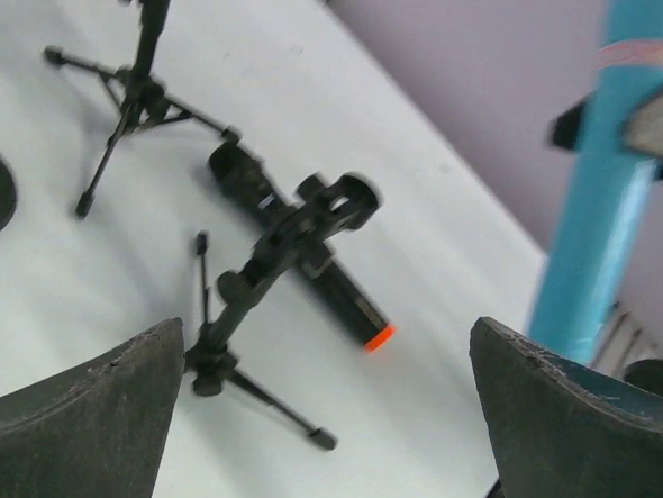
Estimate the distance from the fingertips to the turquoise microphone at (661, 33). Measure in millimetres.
180 mm, roughly.
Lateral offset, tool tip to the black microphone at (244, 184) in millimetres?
Roughly 81 mm left for the black microphone at (244, 184).
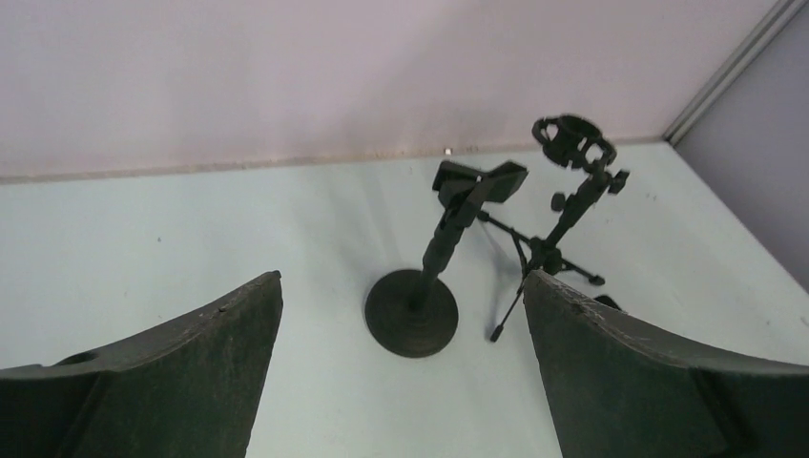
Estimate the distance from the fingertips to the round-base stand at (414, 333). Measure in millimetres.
325 mm, roughly.
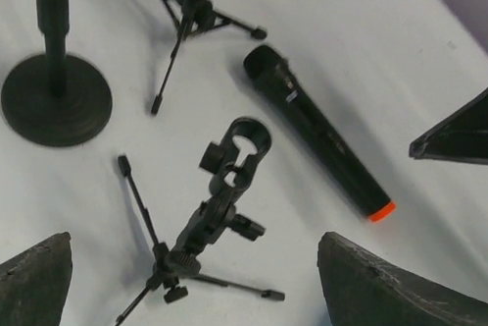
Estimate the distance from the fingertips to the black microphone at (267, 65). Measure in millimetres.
375 mm, roughly.
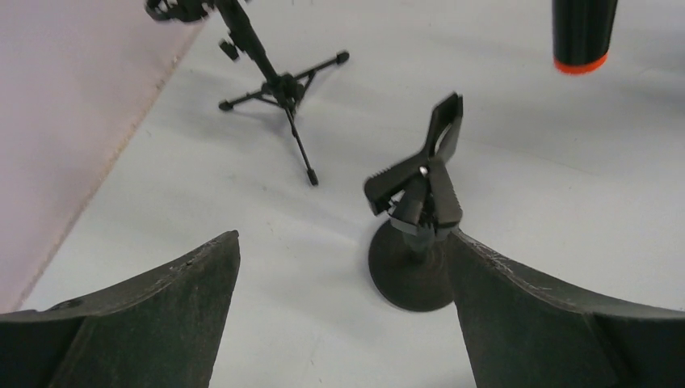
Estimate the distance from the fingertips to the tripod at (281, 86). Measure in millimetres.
310 mm, roughly.
